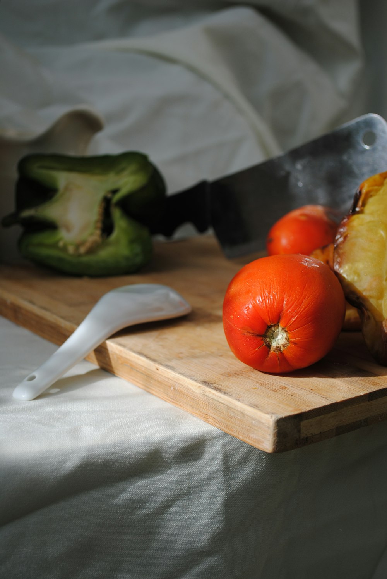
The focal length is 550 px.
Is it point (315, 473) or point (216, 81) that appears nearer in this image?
point (315, 473)

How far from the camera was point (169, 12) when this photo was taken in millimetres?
1278

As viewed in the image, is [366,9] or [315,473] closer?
[315,473]

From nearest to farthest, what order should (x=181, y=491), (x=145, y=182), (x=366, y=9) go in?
(x=181, y=491) < (x=145, y=182) < (x=366, y=9)

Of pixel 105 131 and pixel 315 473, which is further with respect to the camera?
pixel 105 131

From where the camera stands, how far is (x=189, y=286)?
0.69 m

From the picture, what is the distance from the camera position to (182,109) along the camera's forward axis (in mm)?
1216

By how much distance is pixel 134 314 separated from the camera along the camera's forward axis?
0.51 metres

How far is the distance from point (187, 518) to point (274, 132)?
1154 millimetres

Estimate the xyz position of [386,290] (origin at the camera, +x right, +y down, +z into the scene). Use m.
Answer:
(0.15, 0.00, 0.43)

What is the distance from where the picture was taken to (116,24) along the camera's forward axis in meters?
1.25

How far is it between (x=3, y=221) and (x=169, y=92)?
21.9 inches

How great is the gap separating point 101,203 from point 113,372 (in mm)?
331

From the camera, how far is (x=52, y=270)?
774mm

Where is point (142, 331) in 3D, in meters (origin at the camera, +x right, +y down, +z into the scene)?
(-0.05, 0.04, 0.52)

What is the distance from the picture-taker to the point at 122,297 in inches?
20.9

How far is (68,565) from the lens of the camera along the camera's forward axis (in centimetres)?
36

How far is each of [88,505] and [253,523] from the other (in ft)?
0.40

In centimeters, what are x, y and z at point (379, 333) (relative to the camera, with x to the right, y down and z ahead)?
(14, 3, 43)

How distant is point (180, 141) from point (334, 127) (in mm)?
472

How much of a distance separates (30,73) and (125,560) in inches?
35.7

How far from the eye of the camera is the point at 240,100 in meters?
1.26

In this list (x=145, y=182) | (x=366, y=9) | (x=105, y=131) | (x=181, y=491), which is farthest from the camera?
(x=366, y=9)
